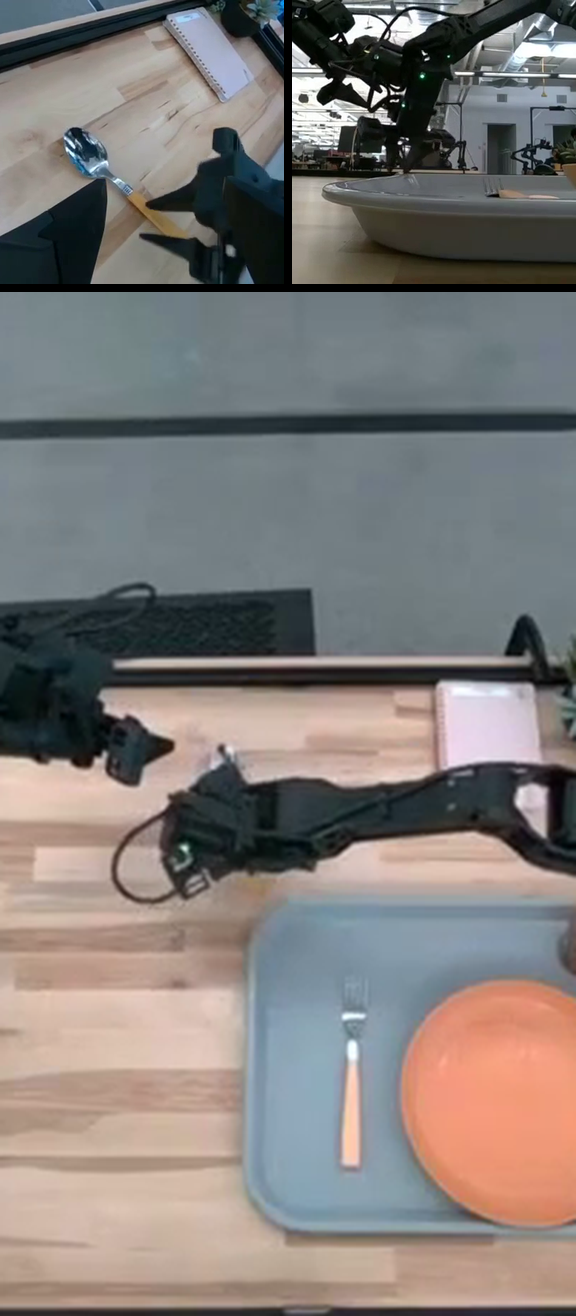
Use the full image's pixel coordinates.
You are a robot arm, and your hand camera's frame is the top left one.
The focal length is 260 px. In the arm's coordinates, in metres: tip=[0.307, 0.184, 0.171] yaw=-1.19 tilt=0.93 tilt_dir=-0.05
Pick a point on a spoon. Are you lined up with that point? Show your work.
Spoon: pixel (96, 161)
Where the gripper would land if lowered straight down: (64, 237)
Error right in the picture ≈ 0.024 m
Error up in the picture ≈ 0.083 m
Picture right, in the arm's axes = (cos(yaw), sin(yaw)) = (cos(-1.19), sin(-1.19)) = (0.372, -0.928)
Picture up, in the arm's axes = (-sin(yaw), cos(yaw)) = (0.928, 0.372)
Move = error right × picture right + error up × picture up = 0.024 × (0.372, -0.928) + 0.083 × (0.928, 0.372) = (0.086, 0.009) m
New position = tip + move = (0.307, 0.184) + (0.086, 0.009) = (0.393, 0.193) m
Distance to move = √(0.086² + 0.009²) = 0.086 m
Lined up (within 0.02 m)? 0.086 ≥ 0.02, so no
